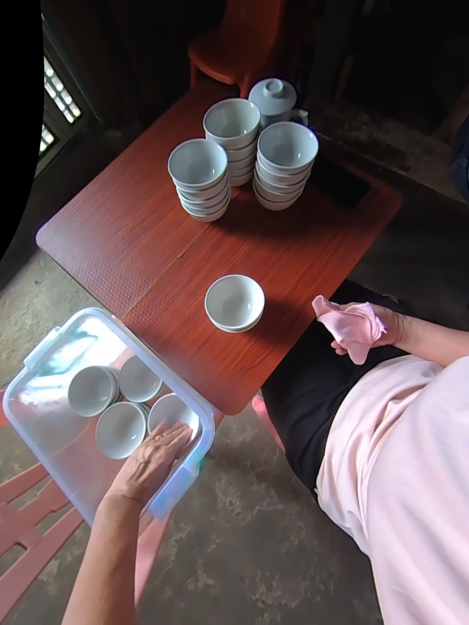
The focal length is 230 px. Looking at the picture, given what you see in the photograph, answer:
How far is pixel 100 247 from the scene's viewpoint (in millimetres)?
489

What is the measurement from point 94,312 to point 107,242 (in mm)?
170

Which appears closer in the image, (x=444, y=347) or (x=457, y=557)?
(x=457, y=557)

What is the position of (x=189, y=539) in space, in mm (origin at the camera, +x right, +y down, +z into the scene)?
(-159, 802, 819)

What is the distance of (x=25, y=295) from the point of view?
102.7 centimetres

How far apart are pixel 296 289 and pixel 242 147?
26.8 centimetres

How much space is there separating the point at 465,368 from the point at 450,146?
0.572 m

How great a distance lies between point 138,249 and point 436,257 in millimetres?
1132

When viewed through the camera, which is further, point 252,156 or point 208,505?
point 208,505

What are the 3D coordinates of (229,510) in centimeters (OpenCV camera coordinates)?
(-1.7, 71.6, 84.0)

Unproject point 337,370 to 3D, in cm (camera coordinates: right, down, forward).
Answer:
(20.3, 11.5, 45.5)

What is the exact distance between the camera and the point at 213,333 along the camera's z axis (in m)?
0.446

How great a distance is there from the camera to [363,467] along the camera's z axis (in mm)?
330

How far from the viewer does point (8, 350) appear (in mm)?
982

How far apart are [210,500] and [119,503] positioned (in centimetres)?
67.6

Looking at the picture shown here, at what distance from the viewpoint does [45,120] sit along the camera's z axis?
922mm

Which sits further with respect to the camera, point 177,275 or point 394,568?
point 177,275

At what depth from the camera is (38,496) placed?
0.403 meters

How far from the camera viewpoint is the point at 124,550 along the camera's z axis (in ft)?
0.896

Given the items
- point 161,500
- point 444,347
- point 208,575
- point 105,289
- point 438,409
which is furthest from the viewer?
point 208,575

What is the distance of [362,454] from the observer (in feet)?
1.114

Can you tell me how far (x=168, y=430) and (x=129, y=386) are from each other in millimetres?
123

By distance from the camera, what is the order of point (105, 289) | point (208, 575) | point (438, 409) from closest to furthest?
point (438, 409) < point (105, 289) < point (208, 575)
